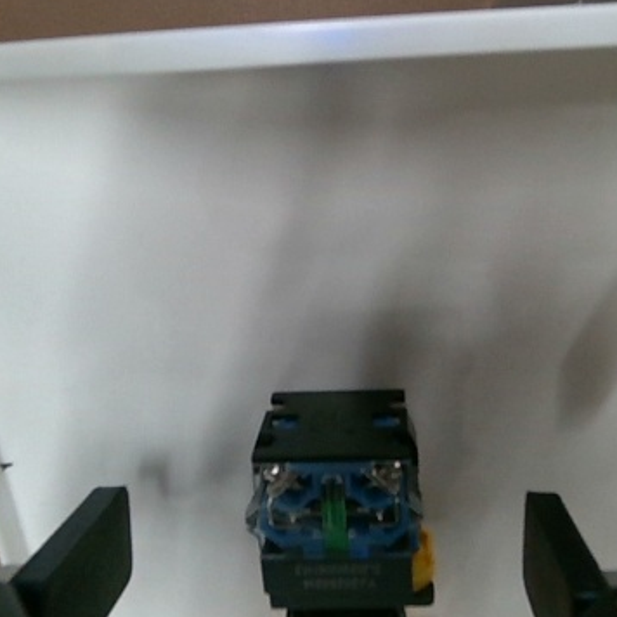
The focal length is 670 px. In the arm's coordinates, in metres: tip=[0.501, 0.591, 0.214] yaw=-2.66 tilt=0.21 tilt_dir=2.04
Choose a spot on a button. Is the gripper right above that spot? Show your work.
Button: at (333, 510)
Where the gripper would land: (332, 505)
Gap right in the picture ≈ 0.002 m
Gap up in the picture ≈ 0.016 m
Picture right, in the arm's axes = (cos(yaw), sin(yaw)) = (cos(-2.66), sin(-2.66)) = (-0.886, -0.463)
Picture up, in the arm's axes = (-sin(yaw), cos(yaw)) = (0.463, -0.886)
Move = gap right × picture right + gap up × picture up = 0.002 × (-0.886, -0.463) + 0.016 × (0.463, -0.886) = (0.006, -0.015) m
Target = tip + move = (0.501, 0.591) + (0.006, -0.015) = (0.507, 0.576) m
Length of the move = √(0.006² + (-0.015)²) = 0.016 m
Lined up (within 0.02 m)? 0.016 < 0.02, so yes
